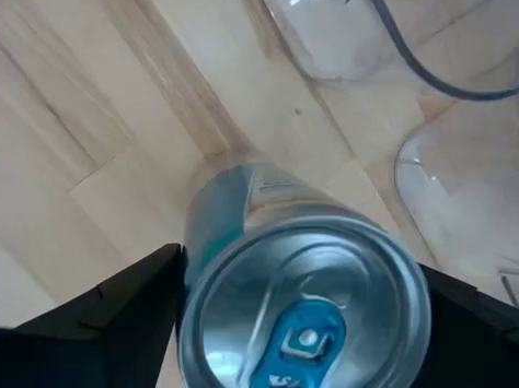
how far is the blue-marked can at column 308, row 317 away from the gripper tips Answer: 40mm
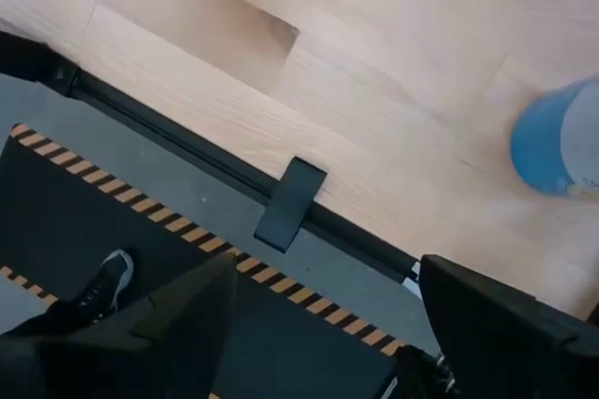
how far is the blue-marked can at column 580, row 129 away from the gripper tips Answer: 129mm
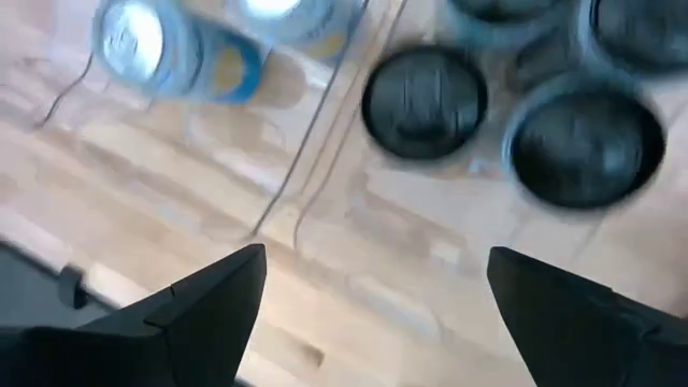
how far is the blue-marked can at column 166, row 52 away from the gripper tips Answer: 189mm
